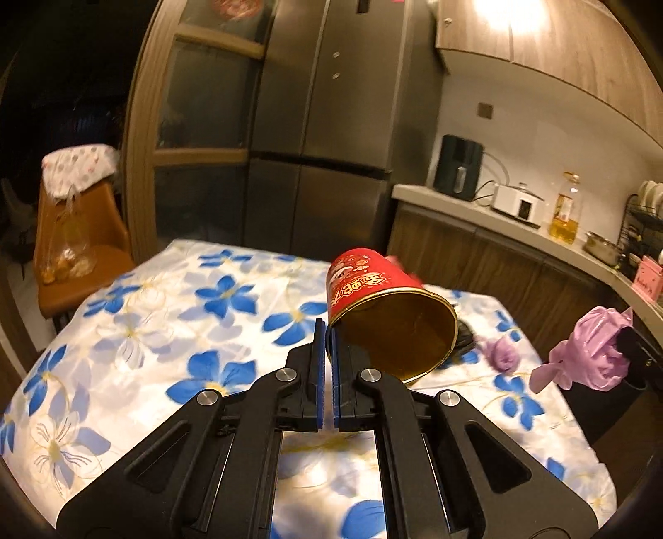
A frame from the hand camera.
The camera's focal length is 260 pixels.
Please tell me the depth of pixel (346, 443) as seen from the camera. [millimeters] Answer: 177 millimeters
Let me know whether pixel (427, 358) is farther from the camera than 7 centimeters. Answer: yes
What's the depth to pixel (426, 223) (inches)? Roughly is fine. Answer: 35 inches
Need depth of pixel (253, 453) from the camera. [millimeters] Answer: 45 millimeters
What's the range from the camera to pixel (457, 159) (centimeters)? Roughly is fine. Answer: 99 centimeters
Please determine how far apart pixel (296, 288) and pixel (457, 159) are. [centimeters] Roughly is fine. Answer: 103 centimeters
